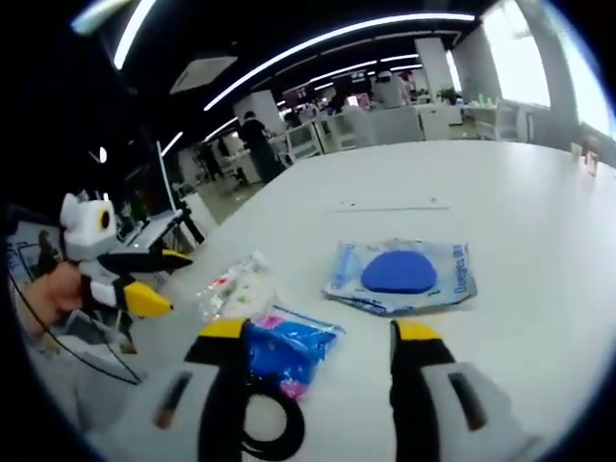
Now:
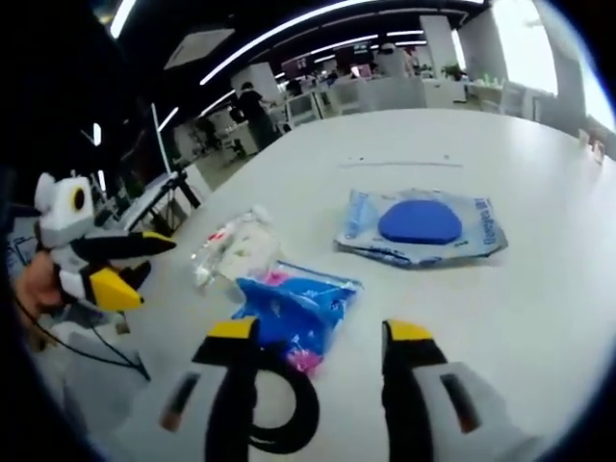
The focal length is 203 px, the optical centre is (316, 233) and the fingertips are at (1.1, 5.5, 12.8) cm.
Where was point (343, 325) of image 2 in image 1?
[325, 365]
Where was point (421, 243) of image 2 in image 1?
[397, 292]
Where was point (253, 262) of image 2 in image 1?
[253, 308]
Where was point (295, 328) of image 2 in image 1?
[286, 364]
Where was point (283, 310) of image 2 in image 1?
[277, 348]
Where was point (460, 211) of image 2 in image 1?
[437, 261]
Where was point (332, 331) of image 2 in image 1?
[315, 368]
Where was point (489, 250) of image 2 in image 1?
[459, 299]
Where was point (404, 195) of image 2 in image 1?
[387, 246]
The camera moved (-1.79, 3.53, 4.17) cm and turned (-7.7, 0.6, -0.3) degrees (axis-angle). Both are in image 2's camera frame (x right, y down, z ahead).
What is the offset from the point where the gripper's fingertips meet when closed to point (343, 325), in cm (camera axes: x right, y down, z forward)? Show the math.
In image 1: (325, 365)
Lens distortion: noticeable, but triangulation still works here
With the camera's turn undone = (325, 365) rotated by (7.7, -0.6, 0.3) degrees = (322, 329)
Parallax in x = 322 - 343 = -21 px
Pixels from centre = 322 - 316 = 6 px
Depth = (focal length × move right - pixels from centre × move ahead) / parallax = (203 × (-1.79) - 6 × 4.17) / (-21) = (-363.37 - 25.02) / (-21) = -388.39 / (-21) = 18.5 cm
Right of the camera ≈ 2.7 cm
Down from the camera ≈ 9.1 cm
From the fingertips = (right, down, depth) - fingertips = (2.7, 9.1, 18.5) - (1.1, 5.5, 12.8) = (1.6, 3.6, 5.7) cm
Between the fingers? no
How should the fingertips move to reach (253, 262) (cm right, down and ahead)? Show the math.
In image 1: (253, 308)
Lens distortion: too large to triangulate
Depth ≈ 24.1 cm
Right of the camera ≈ -7.8 cm
Down from the camera ≈ 3.5 cm
From the fingertips = (right, down, depth) - fingertips = (-7.8, 3.5, 24.1) - (1.1, 5.5, 12.8) = (-8.9, -2.0, 11.3) cm
Between the fingers? no
